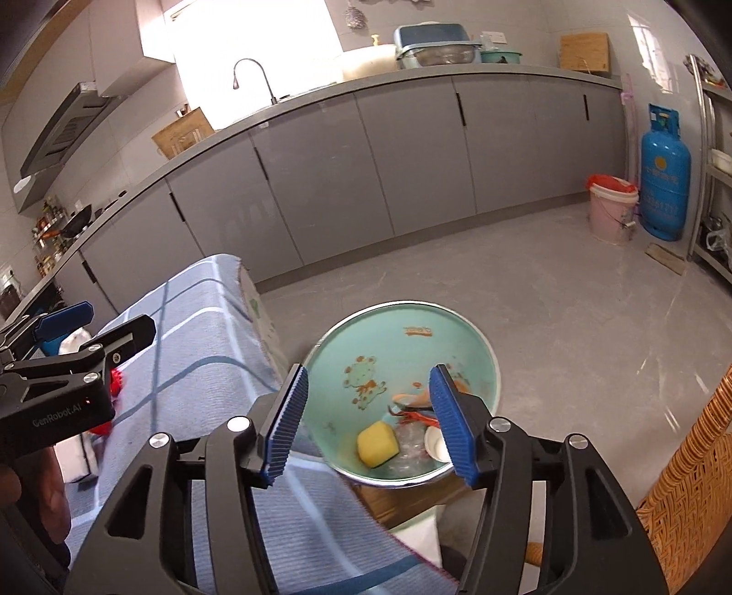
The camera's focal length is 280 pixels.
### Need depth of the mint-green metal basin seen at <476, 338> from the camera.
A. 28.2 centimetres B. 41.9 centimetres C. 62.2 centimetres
A

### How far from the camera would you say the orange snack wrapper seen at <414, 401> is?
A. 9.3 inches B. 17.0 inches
B

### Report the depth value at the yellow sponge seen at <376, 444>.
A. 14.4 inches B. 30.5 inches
A

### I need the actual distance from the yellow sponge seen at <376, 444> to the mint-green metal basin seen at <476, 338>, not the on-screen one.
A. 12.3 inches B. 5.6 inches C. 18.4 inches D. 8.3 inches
D

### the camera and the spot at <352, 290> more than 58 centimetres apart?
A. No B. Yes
B

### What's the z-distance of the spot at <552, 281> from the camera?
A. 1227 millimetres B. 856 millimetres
B

